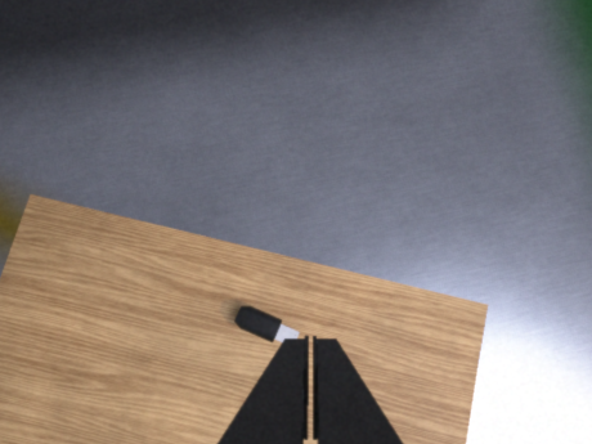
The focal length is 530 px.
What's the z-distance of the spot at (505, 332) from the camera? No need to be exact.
Around 41 cm
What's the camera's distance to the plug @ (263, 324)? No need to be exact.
Around 39 cm
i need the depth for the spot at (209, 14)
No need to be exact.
Around 45 cm
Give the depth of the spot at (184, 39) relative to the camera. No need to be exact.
Around 44 cm
